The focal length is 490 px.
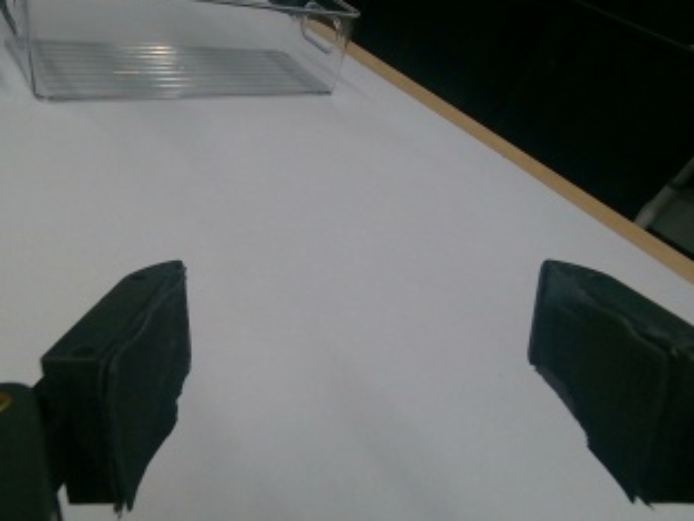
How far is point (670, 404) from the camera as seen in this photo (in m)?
0.068

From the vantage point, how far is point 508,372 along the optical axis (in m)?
0.247

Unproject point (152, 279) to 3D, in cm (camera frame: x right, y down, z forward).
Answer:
(-3.5, 0.3, 8.5)

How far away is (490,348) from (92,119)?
0.917ft

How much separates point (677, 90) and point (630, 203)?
14.52 inches

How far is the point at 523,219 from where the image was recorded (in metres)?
0.377

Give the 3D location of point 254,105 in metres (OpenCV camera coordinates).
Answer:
(-0.075, -0.125, 0.385)

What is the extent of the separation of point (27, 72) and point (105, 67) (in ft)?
0.174

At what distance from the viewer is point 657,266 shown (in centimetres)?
38.8

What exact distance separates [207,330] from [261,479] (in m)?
0.069

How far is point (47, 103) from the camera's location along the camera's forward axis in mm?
299

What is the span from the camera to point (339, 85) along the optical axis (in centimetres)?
47.4

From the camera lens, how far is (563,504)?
0.201m

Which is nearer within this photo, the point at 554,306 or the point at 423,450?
the point at 554,306

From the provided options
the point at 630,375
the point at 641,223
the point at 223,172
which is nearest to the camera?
the point at 630,375

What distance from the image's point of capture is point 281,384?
0.201 m

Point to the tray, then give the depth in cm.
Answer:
(170, 59), 37.9 cm

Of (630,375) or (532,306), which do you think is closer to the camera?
(630,375)
